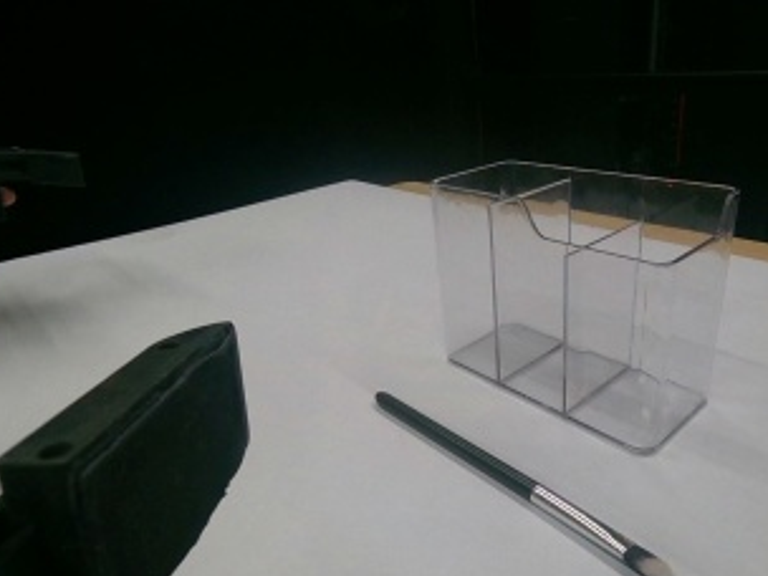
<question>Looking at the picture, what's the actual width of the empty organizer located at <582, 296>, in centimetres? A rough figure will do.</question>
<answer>13 cm</answer>
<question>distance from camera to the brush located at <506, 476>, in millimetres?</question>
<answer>218 mm</answer>
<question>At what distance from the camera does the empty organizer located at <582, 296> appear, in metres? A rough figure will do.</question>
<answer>0.22 m</answer>
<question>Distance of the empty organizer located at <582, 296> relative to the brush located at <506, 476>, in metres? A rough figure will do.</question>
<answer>0.08 m</answer>
